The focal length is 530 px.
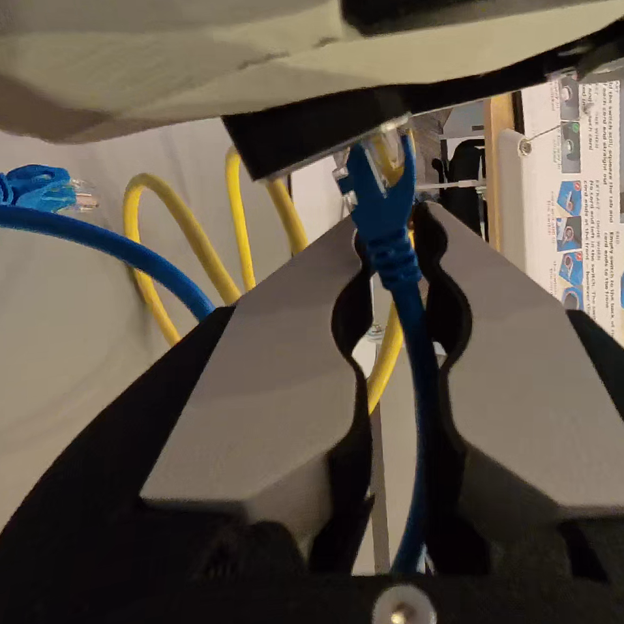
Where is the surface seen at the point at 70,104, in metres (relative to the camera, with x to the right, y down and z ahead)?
(-0.027, -0.025, 0.064)

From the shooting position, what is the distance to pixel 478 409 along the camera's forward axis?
0.243 feet

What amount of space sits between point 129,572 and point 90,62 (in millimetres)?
55

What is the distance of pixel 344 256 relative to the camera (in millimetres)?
108

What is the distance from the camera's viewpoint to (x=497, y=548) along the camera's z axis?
74 mm

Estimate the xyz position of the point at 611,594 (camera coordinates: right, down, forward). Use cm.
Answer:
(3.0, 2.8, 5.0)

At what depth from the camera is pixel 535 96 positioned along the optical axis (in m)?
0.356

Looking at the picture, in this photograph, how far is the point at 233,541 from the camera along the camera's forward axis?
6.6cm

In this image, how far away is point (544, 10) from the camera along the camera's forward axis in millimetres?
53

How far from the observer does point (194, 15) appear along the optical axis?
52mm

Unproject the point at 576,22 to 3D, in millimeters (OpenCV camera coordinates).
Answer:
(34, -37, 59)

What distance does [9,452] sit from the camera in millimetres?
225

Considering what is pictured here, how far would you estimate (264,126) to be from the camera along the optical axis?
0.261ft
